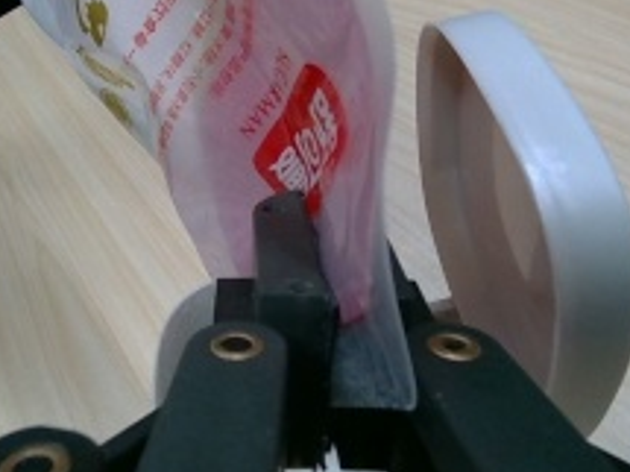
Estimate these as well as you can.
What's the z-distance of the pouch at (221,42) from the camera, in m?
around 0.115 metres
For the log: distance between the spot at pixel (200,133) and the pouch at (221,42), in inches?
around 1.0 inches
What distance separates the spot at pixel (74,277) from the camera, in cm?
around 34.2 centimetres
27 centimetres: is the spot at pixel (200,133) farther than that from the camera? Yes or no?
no
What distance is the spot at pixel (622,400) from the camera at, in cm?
around 24.9 centimetres
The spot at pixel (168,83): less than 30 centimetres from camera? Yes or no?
yes
